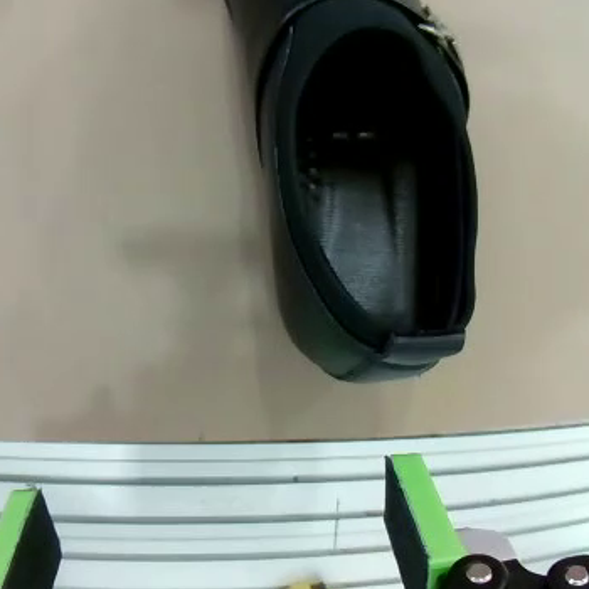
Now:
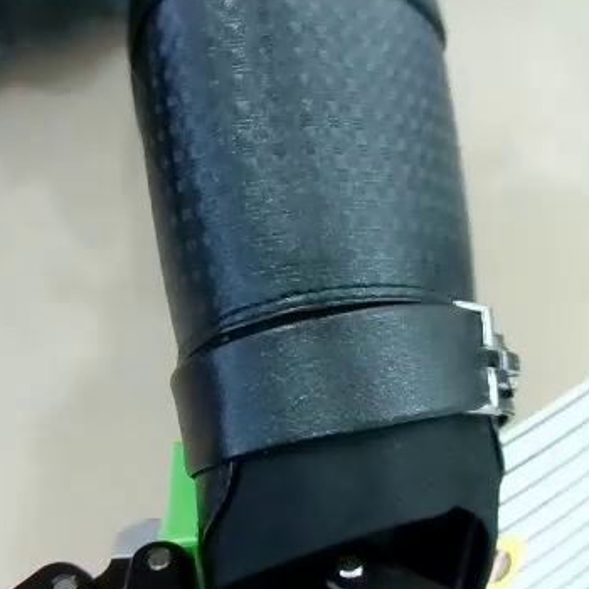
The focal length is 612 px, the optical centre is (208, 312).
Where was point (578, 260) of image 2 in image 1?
[580, 244]
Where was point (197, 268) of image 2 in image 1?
moved
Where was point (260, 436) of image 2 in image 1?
moved
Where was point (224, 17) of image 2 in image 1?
moved
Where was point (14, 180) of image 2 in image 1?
out of view
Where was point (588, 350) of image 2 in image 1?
[546, 381]
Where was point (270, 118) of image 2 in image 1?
moved
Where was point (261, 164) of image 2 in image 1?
moved
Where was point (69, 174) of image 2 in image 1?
out of view
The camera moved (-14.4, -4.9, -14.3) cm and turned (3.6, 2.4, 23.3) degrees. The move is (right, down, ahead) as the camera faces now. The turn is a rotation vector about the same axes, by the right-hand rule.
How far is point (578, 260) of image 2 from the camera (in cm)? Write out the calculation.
In image 1: (580, 244)
Lens distortion: too large to triangulate
Depth by eye ≈ 44.0 cm
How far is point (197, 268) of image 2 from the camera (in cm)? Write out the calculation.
In image 1: it moved, so can't triangulate
Depth by eye ≈ 10.8 cm
